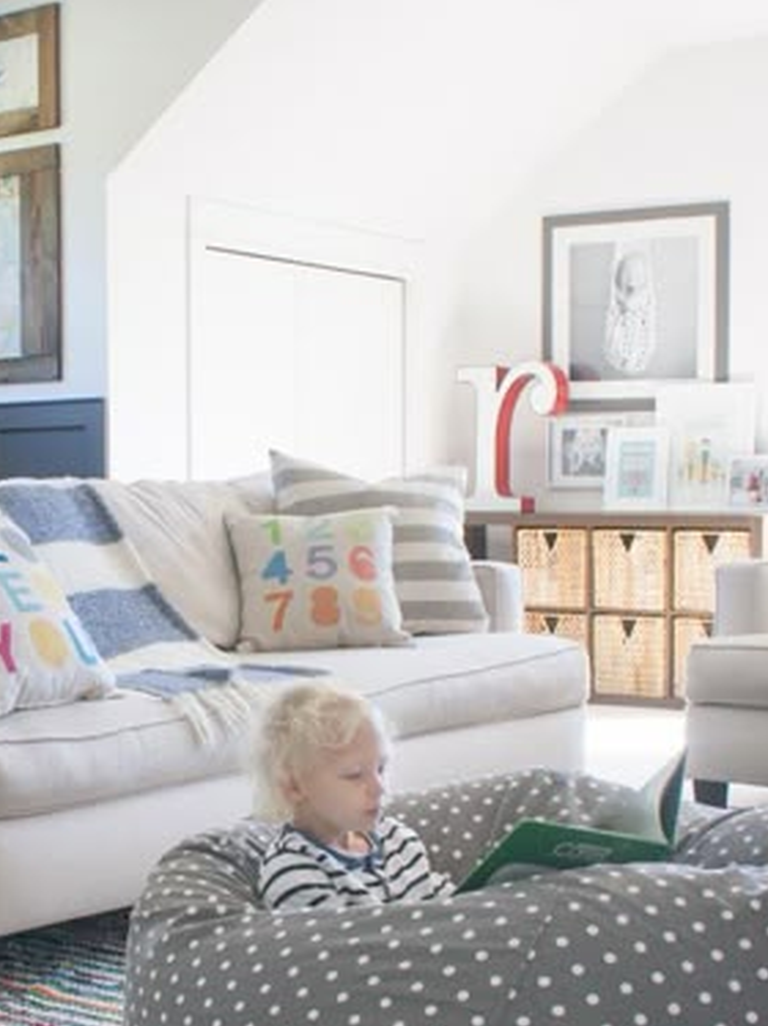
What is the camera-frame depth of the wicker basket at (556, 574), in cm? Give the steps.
Edge pixels: (551, 528), (551, 609)
True size across the view ≈ 30.9 cm
Size in the image = 609 − 528 = 81 px
Focal length ≈ 1880 px
Distance from the camera = focal length × true size / size in the image = 1880 × 30.9 / 81 = 717.2 cm
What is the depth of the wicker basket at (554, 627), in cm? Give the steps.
Edge pixels: (525, 625), (589, 631)
True size across the view ≈ 24.6 cm
Size in the image = √((589 − 525)² + (631 − 625)²) = 64 px
Distance from the camera = focal length × true size / size in the image = 1880 × 24.6 / 64 = 722.6 cm
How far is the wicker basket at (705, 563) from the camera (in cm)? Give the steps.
Edge pixels: (708, 530), (708, 616)
True size across the view ≈ 31.2 cm
Size in the image = 616 − 530 = 86 px
Distance from the camera = focal length × true size / size in the image = 1880 × 31.2 / 86 = 682.0 cm
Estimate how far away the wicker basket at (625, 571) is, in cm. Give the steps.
Edge pixels: (630, 530), (630, 612)
True size across the view ≈ 30.1 cm
Size in the image = 612 − 530 = 82 px
Distance from the camera = focal length × true size / size in the image = 1880 × 30.1 / 82 = 690.1 cm
